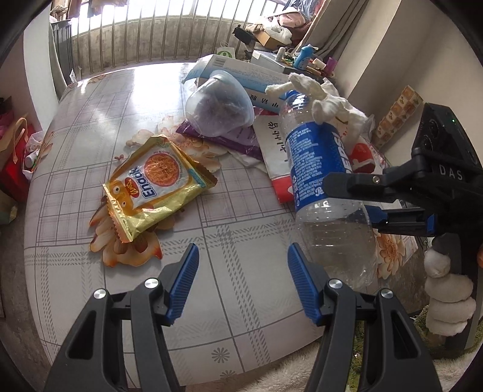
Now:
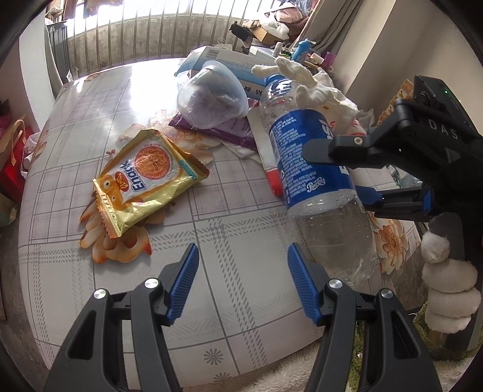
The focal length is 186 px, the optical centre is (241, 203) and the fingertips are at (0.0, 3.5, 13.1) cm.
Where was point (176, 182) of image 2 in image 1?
[185, 189]
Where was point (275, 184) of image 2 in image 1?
[280, 192]
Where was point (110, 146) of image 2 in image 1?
[118, 151]
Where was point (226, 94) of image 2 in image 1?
[232, 102]
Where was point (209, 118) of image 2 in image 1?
[216, 126]
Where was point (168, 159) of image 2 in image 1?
[177, 166]
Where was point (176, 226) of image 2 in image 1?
[185, 232]
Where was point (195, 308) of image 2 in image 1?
[204, 310]
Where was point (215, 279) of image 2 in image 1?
[223, 282]
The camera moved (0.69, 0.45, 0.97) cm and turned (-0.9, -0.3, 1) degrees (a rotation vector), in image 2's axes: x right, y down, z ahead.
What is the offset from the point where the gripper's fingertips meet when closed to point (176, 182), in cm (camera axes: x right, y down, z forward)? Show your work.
Same point in image 1: (185, 189)
Lens distortion: too large to triangulate
Estimated depth ≈ 16.1 cm
Right of the camera ≈ -5.9 cm
Down from the camera ≈ -1.9 cm
From the fingertips = (right, down, depth) - fingertips = (-5.9, -1.9, 16.1) - (0.0, 3.5, 13.1) = (-5.9, -5.4, 3.0) cm
Between the fingers? no
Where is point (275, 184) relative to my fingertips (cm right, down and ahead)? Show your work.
Same point in image 1: (280, 192)
Lens distortion: small
Without the rotation = (280, 192) rotated by (0.9, 0.3, -1) degrees = (281, 188)
Shift in x = 281 - 275 = 6 px, too small to triangulate
Estimated depth ≈ 18.7 cm
Right of the camera = (x - centre x) × depth / focal length = (275 - 241) × 18.7 / 186 = 3.4 cm
Down from the camera = (y - centre y) × depth / focal length = (184 - 203) × 18.7 / 186 = -1.9 cm
From the fingertips = (right, down, depth) - fingertips = (3.4, -1.9, 18.7) - (0.0, 3.5, 13.1) = (3.4, -5.4, 5.6) cm
Between the fingers? no
